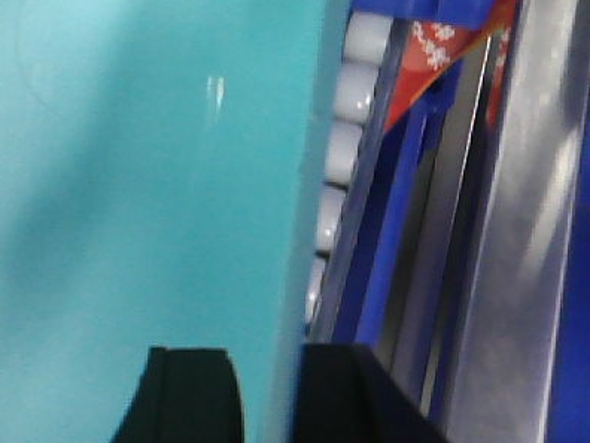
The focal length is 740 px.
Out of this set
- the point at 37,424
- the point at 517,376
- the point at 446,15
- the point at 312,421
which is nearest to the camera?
the point at 312,421

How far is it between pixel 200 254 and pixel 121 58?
0.065 m

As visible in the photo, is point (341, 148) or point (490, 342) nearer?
point (490, 342)

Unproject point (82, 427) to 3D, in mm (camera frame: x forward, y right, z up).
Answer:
(204, -59, -57)

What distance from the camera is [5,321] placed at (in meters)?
0.209

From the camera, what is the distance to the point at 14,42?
222 millimetres

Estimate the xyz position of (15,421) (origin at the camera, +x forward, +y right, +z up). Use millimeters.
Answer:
(203, -77, -55)

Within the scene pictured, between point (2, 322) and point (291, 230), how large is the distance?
0.087 meters

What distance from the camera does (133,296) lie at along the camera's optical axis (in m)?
0.210

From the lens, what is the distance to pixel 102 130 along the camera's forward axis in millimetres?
218

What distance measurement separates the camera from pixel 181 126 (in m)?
0.219

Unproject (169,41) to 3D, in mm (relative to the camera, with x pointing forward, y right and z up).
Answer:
(225, -39, 56)

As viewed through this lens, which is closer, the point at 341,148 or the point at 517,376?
the point at 517,376

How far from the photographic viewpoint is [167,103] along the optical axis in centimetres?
22.0

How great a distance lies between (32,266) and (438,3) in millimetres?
217

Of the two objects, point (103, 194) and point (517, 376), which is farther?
point (517, 376)

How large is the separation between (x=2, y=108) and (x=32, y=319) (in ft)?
0.211

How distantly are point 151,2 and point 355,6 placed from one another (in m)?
0.153

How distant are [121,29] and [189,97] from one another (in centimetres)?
3.2

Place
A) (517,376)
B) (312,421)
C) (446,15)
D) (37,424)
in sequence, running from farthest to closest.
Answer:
(446,15) > (517,376) > (37,424) > (312,421)

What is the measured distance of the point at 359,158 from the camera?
13.09 inches

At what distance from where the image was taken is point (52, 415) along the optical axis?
203 mm

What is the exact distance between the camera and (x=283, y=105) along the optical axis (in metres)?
0.222
